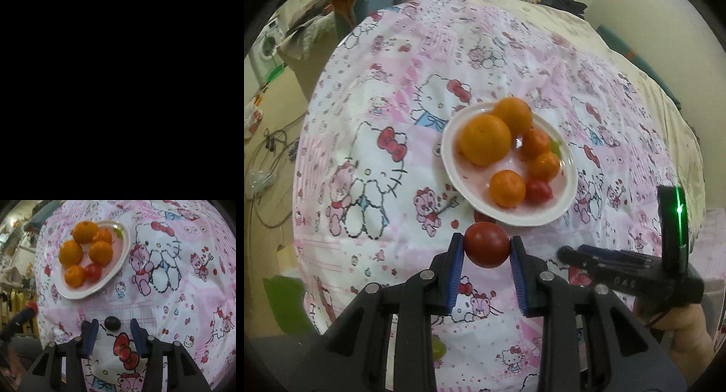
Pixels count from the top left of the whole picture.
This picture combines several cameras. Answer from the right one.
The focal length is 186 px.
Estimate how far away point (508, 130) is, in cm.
22.0
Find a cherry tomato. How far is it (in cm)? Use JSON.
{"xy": [487, 248], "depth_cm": 10.9}
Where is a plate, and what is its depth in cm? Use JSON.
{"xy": [571, 193], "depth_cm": 24.0}
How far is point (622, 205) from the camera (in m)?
0.29
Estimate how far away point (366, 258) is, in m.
0.15
